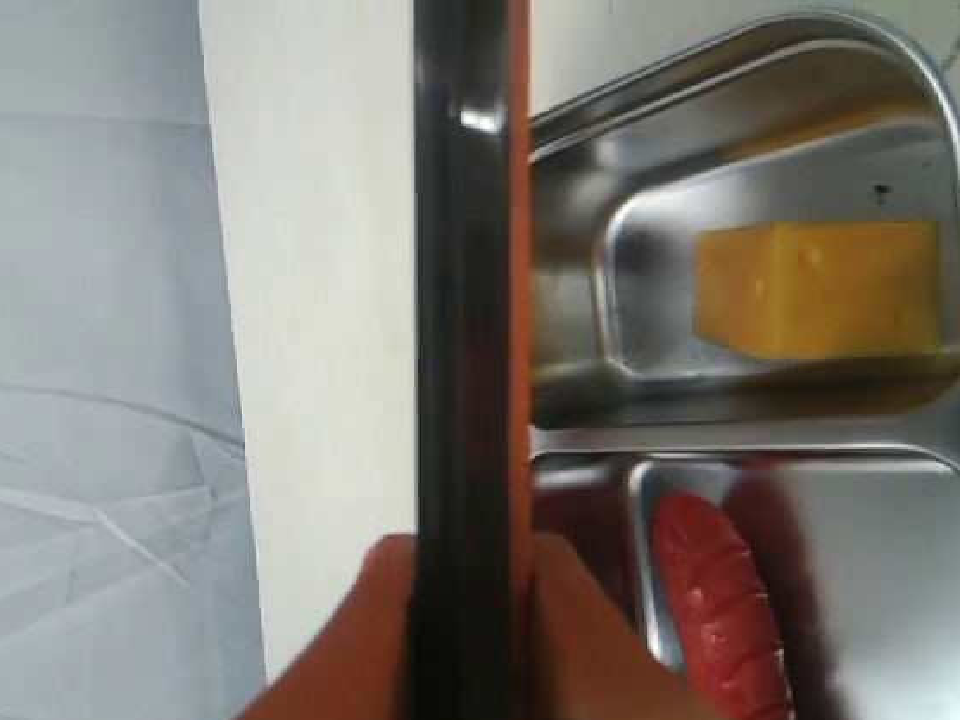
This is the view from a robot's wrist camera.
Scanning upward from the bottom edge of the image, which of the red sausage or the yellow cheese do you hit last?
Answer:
the yellow cheese
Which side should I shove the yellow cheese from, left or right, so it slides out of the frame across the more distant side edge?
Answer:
right
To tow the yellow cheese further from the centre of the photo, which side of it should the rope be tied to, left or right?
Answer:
right
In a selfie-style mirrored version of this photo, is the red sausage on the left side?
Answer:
yes
